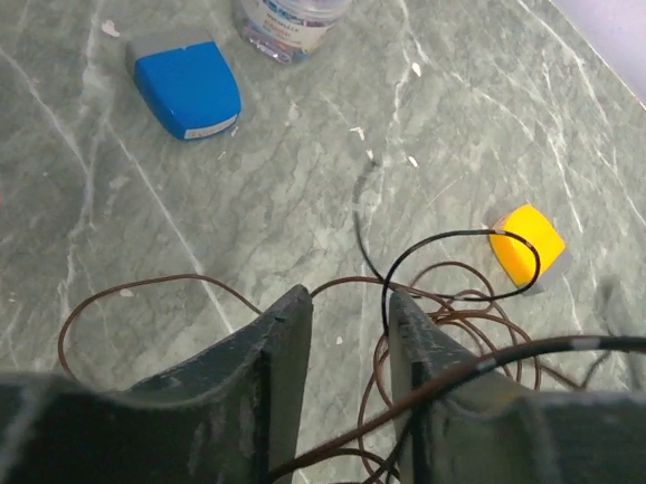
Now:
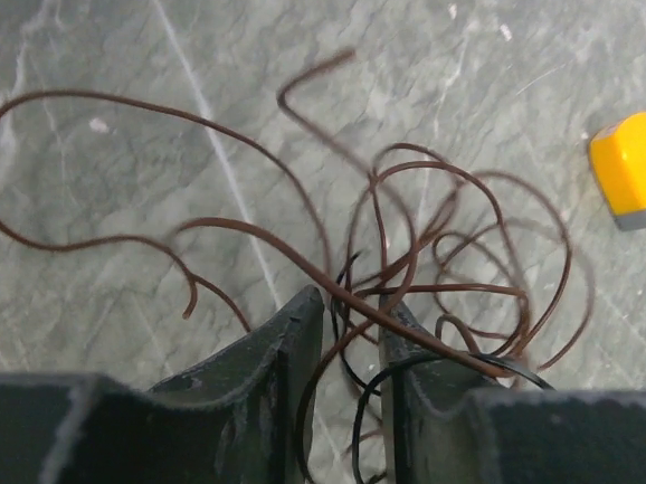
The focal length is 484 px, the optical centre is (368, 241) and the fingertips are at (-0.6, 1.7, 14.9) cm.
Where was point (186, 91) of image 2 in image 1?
[183, 256]
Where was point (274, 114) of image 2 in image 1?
[247, 260]
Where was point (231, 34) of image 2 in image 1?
[210, 207]
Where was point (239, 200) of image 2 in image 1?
[229, 328]
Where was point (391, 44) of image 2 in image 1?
[326, 190]
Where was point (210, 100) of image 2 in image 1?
[201, 259]
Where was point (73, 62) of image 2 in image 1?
[104, 251]
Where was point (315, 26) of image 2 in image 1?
[269, 189]
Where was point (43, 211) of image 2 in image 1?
[95, 361]
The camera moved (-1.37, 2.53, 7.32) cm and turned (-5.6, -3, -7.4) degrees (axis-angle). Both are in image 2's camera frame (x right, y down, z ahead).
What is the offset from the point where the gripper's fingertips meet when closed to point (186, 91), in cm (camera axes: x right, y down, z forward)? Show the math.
Same point in image 1: (183, 256)
Lens distortion: small
Corrected for the turn = (183, 256) rotated by (5.6, 3, 7.4) degrees = (213, 187)
Disparity in y = 187 − 91 = 96 px
Pixels from centre = 187 − 241 = -54 px
Depth = (focal length × move down − pixels from centre × move ahead) / disparity = (484 × 2.53 − (-54) × 7.32) / 96 = (1224.52 − (-395.28)) / 96 = 1619.8 / 96 = 16.9 cm
Right of the camera = (x − centre x) × depth / focal length = (186 − 368) × 16.9 / 484 = -6.4 cm
Down from the camera = (y − centre y) × depth / focal length = (91 − 241) × 16.9 / 484 = -5.2 cm
From the fingertips = (right, down, depth) − fingertips = (-6.4, -5.2, 16.9) − (-0.6, 1.7, 14.9) = (-5.8, -6.9, 2.0) cm
Would the fingertips close on that exact spot? no
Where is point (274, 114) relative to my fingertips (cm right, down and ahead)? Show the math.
Same point in image 1: (247, 260)
Lens distortion: small
Corrected for the turn = (247, 260) rotated by (5.6, 3, 7.4) degrees = (275, 199)
Disparity in y = 199 − 114 = 85 px
Pixels from centre = 199 − 241 = -42 px
Depth = (focal length × move down − pixels from centre × move ahead) / disparity = (484 × 2.53 − (-42) × 7.32) / 85 = (1224.52 − (-307.44)) / 85 = 1531.96 / 85 = 18.0 cm
Right of the camera = (x − centre x) × depth / focal length = (274 − 368) × 18.0 / 484 = -3.5 cm
Down from the camera = (y − centre y) × depth / focal length = (114 − 241) × 18.0 / 484 = -4.7 cm
From the fingertips = (right, down, depth) − fingertips = (-3.5, -4.7, 18.0) − (-0.6, 1.7, 14.9) = (-2.9, -6.4, 3.1) cm
Would the fingertips close on that exact spot? no
